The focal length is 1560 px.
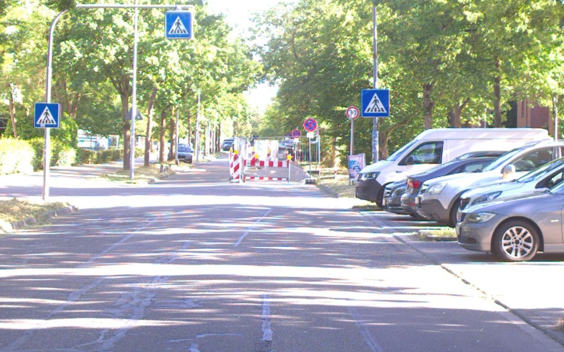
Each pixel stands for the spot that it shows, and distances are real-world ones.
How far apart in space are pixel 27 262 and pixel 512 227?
22.0 ft

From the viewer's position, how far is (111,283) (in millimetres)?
17972

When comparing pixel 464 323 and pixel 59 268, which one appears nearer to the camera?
pixel 464 323

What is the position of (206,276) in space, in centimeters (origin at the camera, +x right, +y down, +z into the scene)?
(-90, 119, 1857)

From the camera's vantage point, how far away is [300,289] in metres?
17.0

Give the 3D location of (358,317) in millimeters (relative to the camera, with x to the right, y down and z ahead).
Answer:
(704, 1288, 14297)

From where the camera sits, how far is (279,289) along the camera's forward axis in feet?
55.7

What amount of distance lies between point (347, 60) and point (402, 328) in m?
63.7

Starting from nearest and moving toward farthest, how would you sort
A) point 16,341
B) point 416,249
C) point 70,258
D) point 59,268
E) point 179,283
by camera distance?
point 16,341 → point 179,283 → point 59,268 → point 70,258 → point 416,249

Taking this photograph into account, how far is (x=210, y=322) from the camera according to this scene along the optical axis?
541 inches

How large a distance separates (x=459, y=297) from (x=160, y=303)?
322 centimetres

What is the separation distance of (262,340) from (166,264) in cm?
854

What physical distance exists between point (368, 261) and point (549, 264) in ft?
8.02

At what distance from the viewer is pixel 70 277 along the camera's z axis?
18.5 meters

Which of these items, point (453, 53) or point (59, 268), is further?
point (453, 53)

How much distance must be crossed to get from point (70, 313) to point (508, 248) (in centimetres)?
888

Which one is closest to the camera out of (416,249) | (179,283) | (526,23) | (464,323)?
(464,323)

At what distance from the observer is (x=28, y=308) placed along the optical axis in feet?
49.6

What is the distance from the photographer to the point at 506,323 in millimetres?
14112

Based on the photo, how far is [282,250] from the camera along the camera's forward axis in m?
23.5

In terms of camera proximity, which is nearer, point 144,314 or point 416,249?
point 144,314

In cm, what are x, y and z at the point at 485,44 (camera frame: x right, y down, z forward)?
(663, -426, 5080)

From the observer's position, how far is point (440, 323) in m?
14.0
